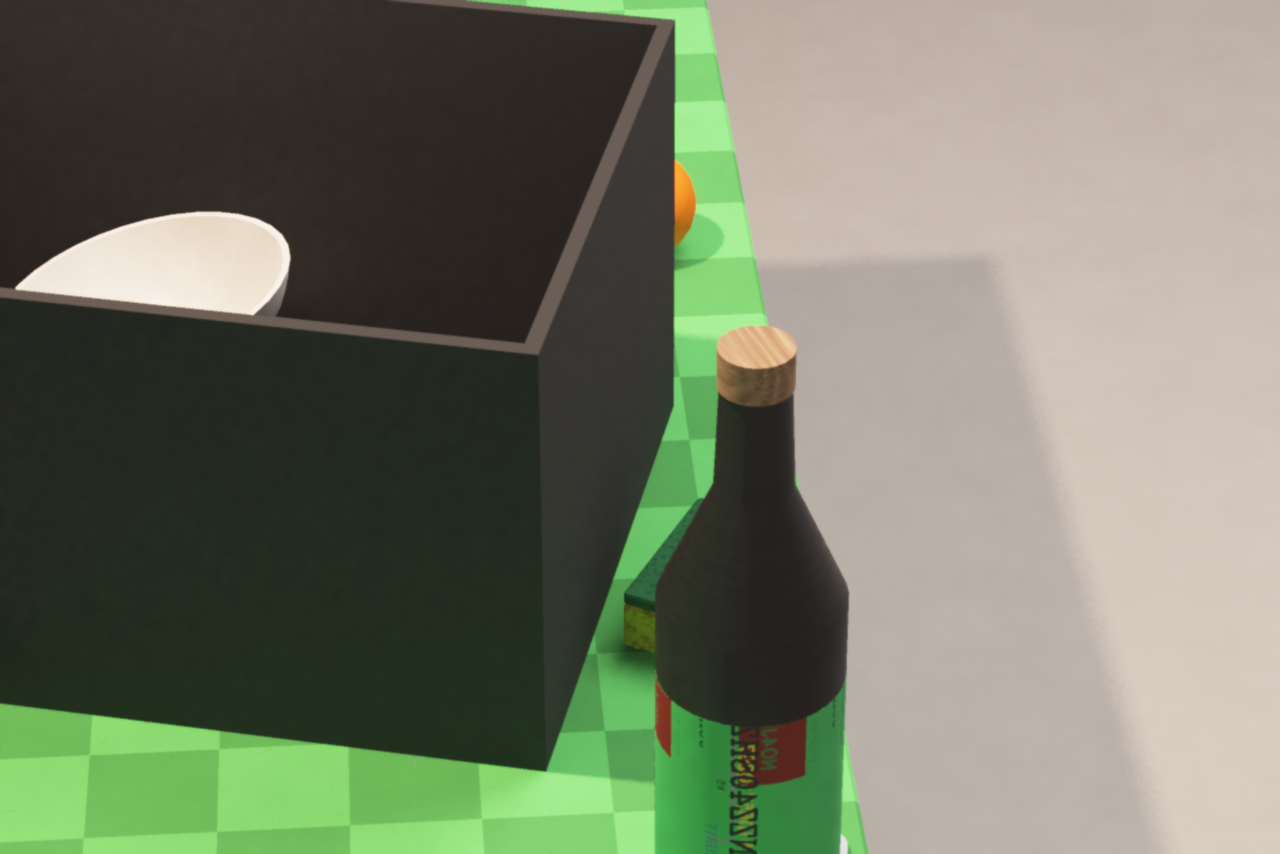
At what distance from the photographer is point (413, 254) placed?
6.352 ft

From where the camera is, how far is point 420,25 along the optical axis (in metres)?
1.86

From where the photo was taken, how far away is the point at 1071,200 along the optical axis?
11.448 feet

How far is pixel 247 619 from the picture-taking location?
67.16 inches

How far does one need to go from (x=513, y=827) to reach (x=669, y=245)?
34.2 centimetres

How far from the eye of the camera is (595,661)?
1787 mm

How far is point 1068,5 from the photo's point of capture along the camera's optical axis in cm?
380.2

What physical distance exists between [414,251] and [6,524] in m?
0.31

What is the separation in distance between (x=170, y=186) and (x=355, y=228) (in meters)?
0.10

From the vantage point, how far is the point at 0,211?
1972mm

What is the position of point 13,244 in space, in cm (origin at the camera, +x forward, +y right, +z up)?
(198.1, -32.0, 9.3)

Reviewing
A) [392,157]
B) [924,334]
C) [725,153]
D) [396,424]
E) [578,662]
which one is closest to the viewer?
[396,424]

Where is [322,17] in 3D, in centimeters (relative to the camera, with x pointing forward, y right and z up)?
(187.1, -15.3, 19.8)

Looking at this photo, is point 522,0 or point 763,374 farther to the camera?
point 522,0

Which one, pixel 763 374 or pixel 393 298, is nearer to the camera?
pixel 763 374

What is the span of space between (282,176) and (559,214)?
0.462ft

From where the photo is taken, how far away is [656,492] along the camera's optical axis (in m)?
1.90
